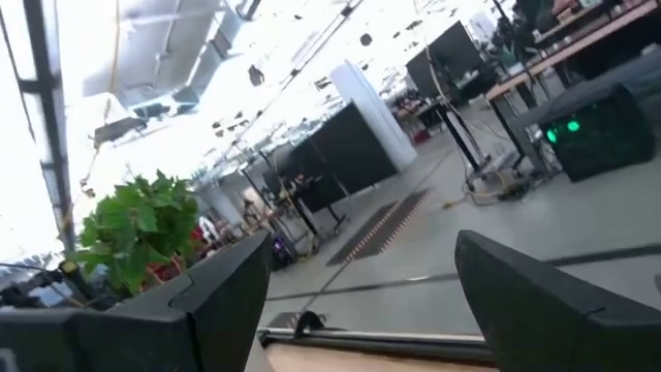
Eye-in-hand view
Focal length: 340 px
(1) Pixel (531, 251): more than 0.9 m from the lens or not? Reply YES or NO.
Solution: YES
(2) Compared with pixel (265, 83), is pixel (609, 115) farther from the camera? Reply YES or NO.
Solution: NO
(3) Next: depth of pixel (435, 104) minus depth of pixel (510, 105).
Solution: about 0.60 m
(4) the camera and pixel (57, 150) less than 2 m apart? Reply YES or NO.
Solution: NO
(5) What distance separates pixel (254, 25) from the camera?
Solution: about 4.81 m
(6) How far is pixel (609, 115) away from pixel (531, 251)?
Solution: about 1.07 m
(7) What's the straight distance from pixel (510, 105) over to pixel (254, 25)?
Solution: about 3.71 m
